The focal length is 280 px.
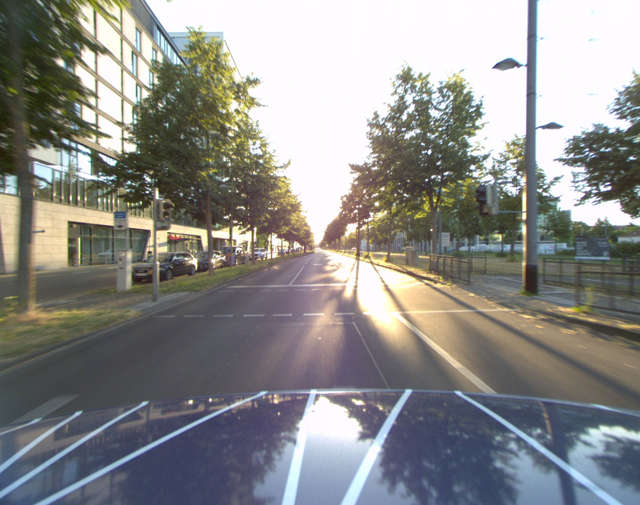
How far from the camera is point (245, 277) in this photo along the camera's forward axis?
1626 centimetres

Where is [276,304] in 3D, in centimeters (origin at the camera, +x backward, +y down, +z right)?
(-855, 158, -135)

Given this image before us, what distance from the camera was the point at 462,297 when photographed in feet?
30.1

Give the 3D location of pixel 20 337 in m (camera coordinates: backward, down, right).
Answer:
(-4.98, 1.53, -5.42)

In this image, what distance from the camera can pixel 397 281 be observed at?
43.8 ft

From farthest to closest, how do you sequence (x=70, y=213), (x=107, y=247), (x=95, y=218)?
1. (x=107, y=247)
2. (x=95, y=218)
3. (x=70, y=213)

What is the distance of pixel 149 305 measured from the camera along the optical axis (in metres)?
8.69

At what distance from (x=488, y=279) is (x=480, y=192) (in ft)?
19.7

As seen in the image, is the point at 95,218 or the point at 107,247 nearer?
the point at 95,218

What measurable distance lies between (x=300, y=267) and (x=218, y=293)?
1304cm

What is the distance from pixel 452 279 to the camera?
11.8 m

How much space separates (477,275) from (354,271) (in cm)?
733

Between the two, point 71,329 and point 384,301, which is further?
point 384,301

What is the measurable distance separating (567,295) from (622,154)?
41.5 ft

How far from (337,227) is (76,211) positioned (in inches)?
1875

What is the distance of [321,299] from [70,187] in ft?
77.0

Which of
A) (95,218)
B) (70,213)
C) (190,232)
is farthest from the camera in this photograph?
(190,232)

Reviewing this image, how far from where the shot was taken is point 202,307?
26.8 ft

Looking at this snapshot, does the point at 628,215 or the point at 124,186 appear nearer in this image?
the point at 124,186

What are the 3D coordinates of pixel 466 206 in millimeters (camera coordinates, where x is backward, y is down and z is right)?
(-33784, -5466, 17355)

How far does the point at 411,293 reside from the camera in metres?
9.85

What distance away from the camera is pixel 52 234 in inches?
760

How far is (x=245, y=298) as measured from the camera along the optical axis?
960 centimetres
